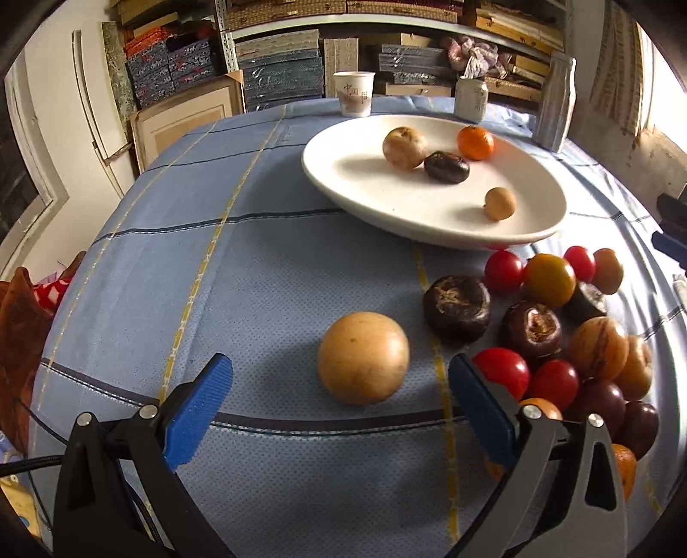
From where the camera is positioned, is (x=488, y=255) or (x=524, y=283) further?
(x=488, y=255)

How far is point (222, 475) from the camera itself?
0.310ft

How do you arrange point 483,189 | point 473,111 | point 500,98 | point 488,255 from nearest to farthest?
point 488,255 → point 483,189 → point 473,111 → point 500,98

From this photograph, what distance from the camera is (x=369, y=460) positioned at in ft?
0.33

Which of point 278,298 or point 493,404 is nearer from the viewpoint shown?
point 493,404

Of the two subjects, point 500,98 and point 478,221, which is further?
point 500,98

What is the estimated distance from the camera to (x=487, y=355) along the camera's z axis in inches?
4.09

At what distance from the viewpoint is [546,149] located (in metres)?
0.34

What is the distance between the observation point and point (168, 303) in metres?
0.16

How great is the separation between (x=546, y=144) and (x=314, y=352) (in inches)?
21.34

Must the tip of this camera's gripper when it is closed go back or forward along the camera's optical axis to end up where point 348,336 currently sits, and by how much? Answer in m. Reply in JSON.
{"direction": "back", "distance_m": 0.022}

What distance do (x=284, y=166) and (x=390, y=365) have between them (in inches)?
10.05

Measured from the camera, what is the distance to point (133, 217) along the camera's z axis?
23.7 centimetres

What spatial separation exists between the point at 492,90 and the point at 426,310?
54.36 inches

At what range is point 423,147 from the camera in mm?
218

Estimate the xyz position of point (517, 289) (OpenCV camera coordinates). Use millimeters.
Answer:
(113, 4, 140)

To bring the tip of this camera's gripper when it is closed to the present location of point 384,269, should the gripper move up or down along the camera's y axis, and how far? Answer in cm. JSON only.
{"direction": "up", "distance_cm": 4.3}

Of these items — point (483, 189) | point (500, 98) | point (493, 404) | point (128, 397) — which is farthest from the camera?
point (500, 98)

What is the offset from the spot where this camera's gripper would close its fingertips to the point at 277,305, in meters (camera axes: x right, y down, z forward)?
(-0.038, -0.021, 0.028)

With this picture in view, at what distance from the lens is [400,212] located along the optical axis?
0.632 feet

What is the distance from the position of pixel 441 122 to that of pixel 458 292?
0.907ft

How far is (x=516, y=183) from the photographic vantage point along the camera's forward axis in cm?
22.3

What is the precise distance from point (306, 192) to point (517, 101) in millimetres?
1479

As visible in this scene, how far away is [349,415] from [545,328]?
4.51 inches

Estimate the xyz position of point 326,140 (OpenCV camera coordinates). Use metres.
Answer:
(-0.014, -0.149, 0.247)

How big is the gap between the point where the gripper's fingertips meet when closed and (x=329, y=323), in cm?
2.2

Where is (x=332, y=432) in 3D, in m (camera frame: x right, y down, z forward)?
(-0.003, 0.070, 0.110)
